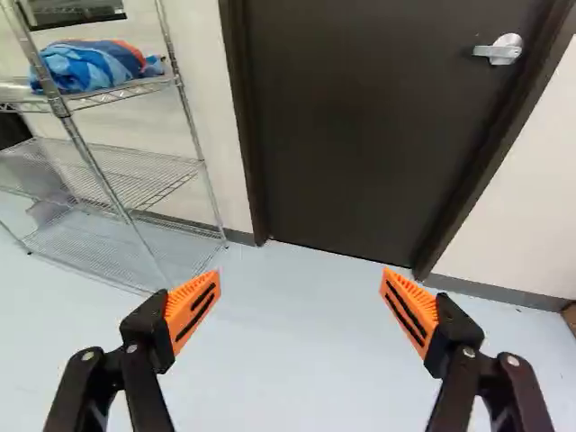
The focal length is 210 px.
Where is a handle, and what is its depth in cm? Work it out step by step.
Location: (499, 49)
Edge pixels: (495, 40), (505, 65)
Apparent size = sqrt((505 - 495)**2 + (65 - 40)**2) = 27 px
Actual size ~ 7.1 cm
Distance = focal length * actual size / apparent size = 210 * 7.1 / 27 = 55.2 cm
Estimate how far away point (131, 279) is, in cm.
108.4
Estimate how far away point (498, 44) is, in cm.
54.3
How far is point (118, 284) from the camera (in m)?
1.06
